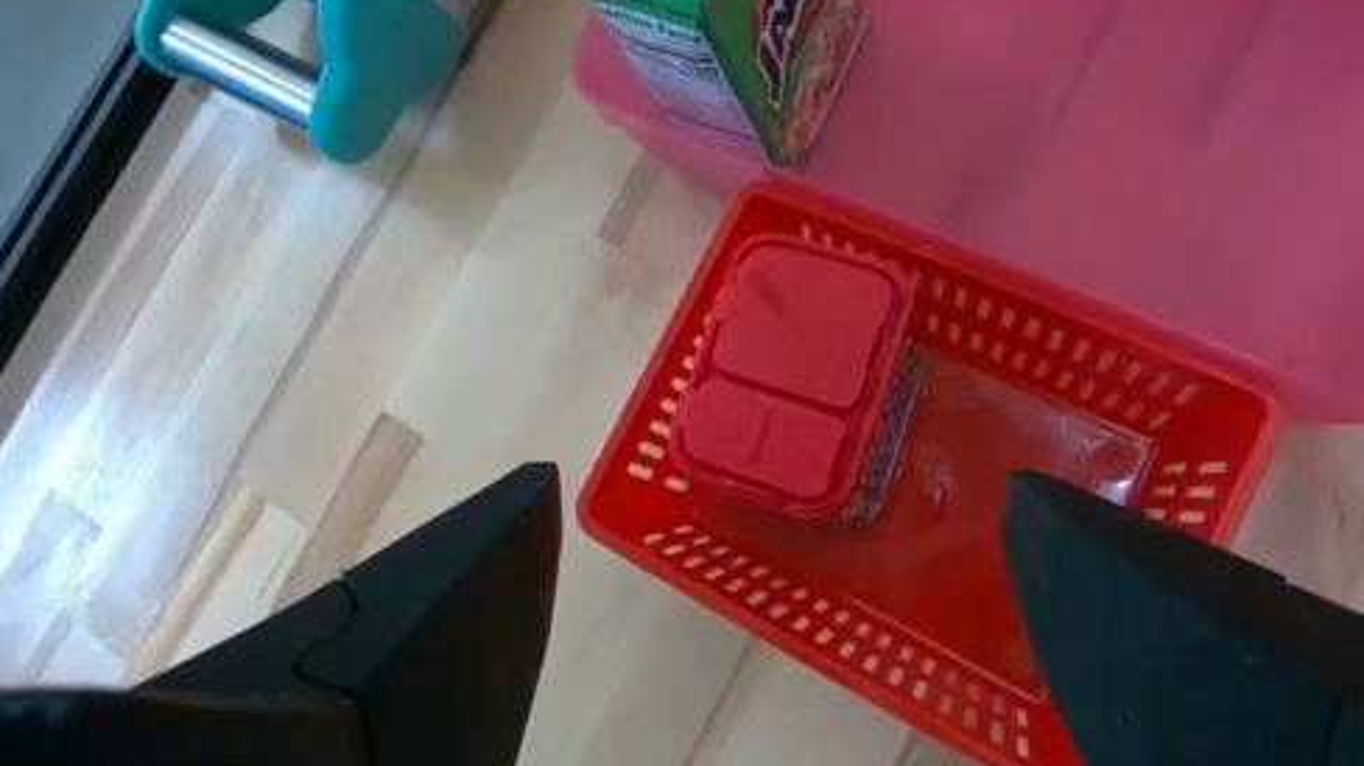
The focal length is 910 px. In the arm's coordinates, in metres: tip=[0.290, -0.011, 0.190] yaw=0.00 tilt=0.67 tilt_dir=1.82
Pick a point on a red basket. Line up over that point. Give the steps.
Red basket: at (876, 599)
Spot straight below the gripper: (850, 578)
Offset right in the image ≈ 0.008 m
Offset up in the image ≈ -0.007 m
Image right, in the arm's axes = (cos(yaw), sin(yaw)) = (cos(0.00), sin(0.00)) = (1.000, 0.000)
Image up, in the arm's axes = (-sin(yaw), cos(yaw)) = (0.000, 1.000)
Move = offset right × image right + offset up × image up = 0.008 × (1.000, 0.000) + (-0.007) × (0.000, 1.000) = (0.008, -0.007) m
New position = tip + move = (0.290, -0.011) + (0.008, -0.007) = (0.298, -0.018) m
Length of the move = √(0.008² + (-0.007)²) = 0.011 m
Lined up already (within 0.02 m)? 0.011 < 0.02, so yes
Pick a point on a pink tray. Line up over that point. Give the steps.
Pink tray: at (1217, 88)
Spot straight below the gripper: (850, 578)
Offset right in the image ≈ 0.125 m
Offset up in the image ≈ 0.152 m
Image right, in the arm's axes = (cos(yaw), sin(yaw)) = (cos(0.00), sin(0.00)) = (1.000, 0.000)
Image up, in the arm's axes = (-sin(yaw), cos(yaw)) = (0.000, 1.000)
Move = offset right × image right + offset up × image up = 0.125 × (1.000, 0.000) + 0.152 × (0.000, 1.000) = (0.125, 0.152) m
New position = tip + move = (0.290, -0.011) + (0.125, 0.152) = (0.415, 0.141) m
Length of the move = √(0.125² + 0.152²) = 0.197 m
Lined up already (within 0.02 m)? 0.197 ≥ 0.02, so no
